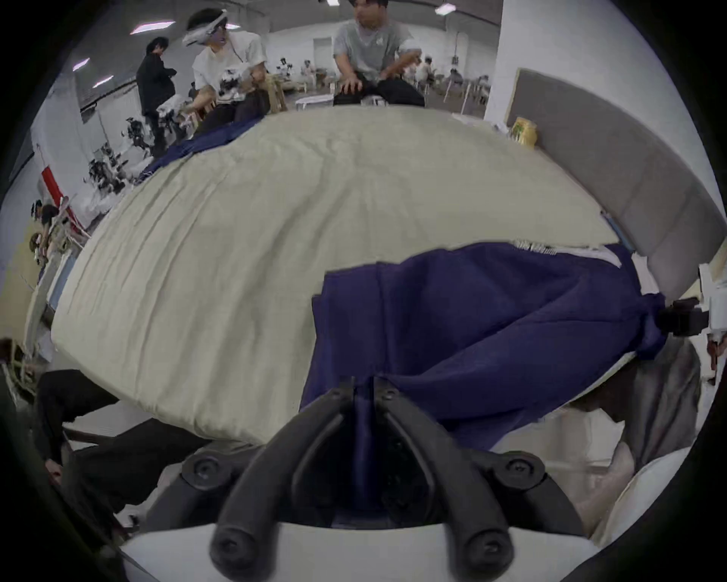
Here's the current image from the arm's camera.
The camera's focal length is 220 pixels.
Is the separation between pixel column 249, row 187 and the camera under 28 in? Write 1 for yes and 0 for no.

1

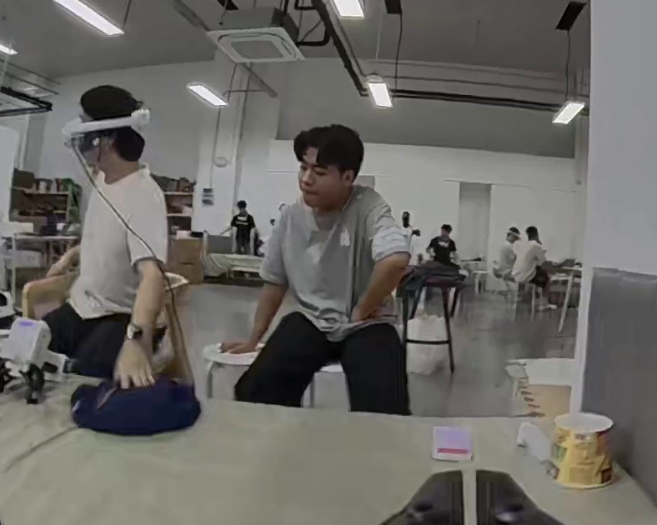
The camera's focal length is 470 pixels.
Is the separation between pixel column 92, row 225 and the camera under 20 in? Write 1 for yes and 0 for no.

0

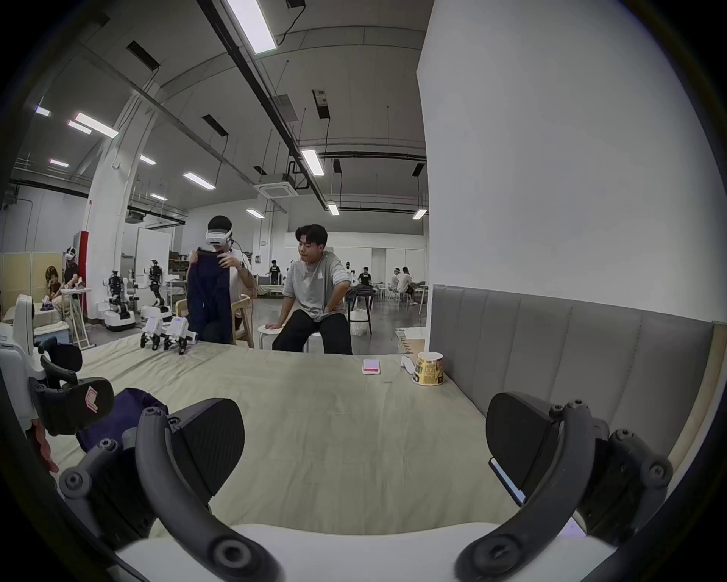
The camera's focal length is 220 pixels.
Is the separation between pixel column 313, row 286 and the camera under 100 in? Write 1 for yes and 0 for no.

1

